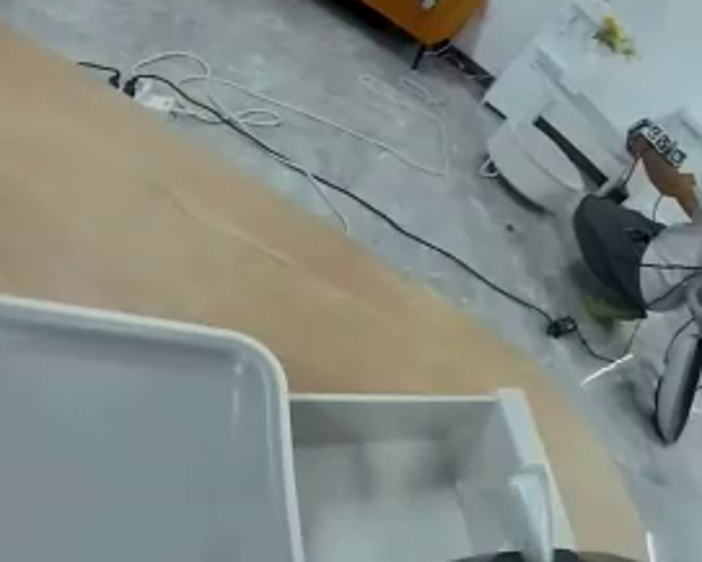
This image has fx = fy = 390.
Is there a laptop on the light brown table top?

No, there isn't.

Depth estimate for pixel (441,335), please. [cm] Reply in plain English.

The scene depth at pixel (441,335) is 28.3 cm.

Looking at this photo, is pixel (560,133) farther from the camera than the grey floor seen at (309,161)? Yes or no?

yes

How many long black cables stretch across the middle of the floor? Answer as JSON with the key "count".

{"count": 1}

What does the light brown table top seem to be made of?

It seems to be made of wood or a wood-look board.

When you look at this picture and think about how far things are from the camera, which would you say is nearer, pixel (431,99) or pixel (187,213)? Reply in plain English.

For pixel (431,99) versus pixel (187,213), closer to the camera is pixel (187,213).

